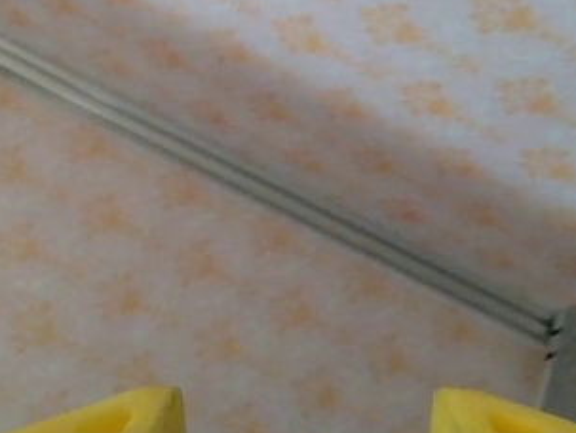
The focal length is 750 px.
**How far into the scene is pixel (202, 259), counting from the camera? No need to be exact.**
Roughly 87 cm.

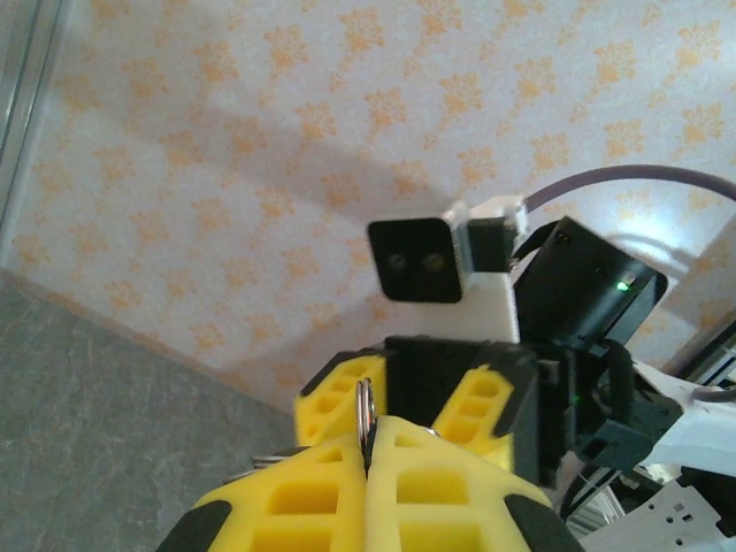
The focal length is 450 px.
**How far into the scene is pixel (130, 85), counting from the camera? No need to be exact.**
Roughly 58 cm.

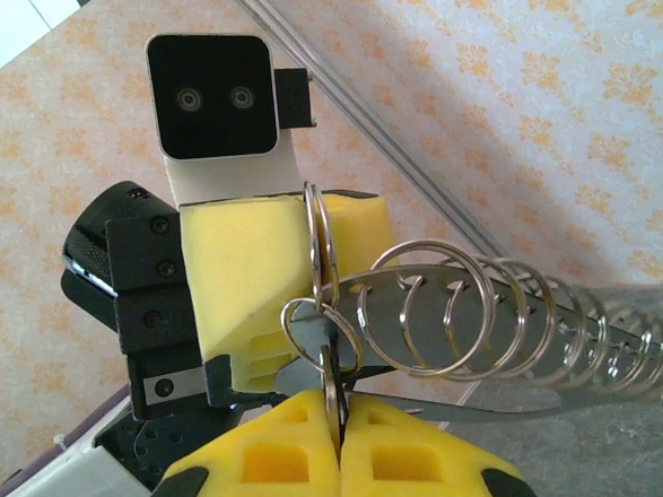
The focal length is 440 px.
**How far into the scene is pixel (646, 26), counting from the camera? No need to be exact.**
Roughly 38 cm.

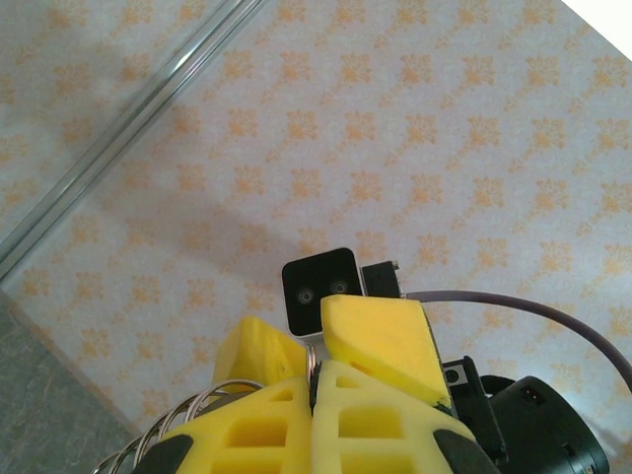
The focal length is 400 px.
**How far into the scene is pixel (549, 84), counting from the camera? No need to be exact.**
Roughly 62 cm.

